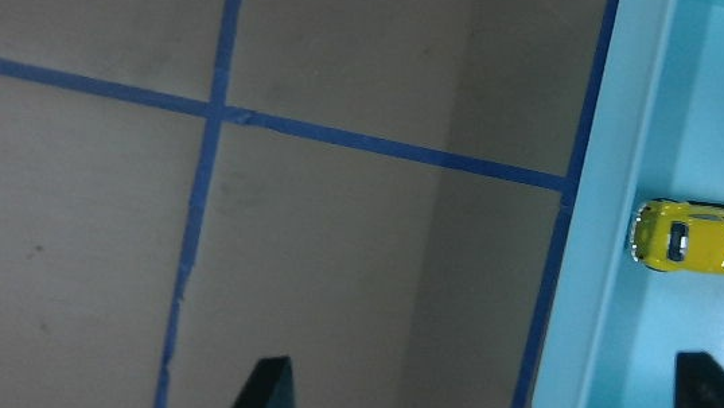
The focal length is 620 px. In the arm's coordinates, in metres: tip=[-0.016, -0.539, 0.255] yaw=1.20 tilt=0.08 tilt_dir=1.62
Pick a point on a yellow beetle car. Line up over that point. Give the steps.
Yellow beetle car: pixel (695, 236)
Spot straight below the gripper: (425, 205)
Gap right in the image ≈ 0.170 m
Gap up in the image ≈ -0.018 m
Image right, in the arm's axes = (cos(yaw), sin(yaw)) = (cos(1.20), sin(1.20)) = (0.362, 0.932)
Image up, in the arm's axes = (-sin(yaw), cos(yaw)) = (-0.932, 0.362)
Move = gap right × image right + gap up × image up = 0.170 × (0.362, 0.932) + (-0.018) × (-0.932, 0.362) = (0.078, 0.152) m
Goal = tip + move = (-0.016, -0.539) + (0.078, 0.152) = (0.062, -0.387) m
Distance to move = √(0.078² + 0.152²) = 0.171 m
Lined up already (within 0.02 m)? 0.171 ≥ 0.02, so no
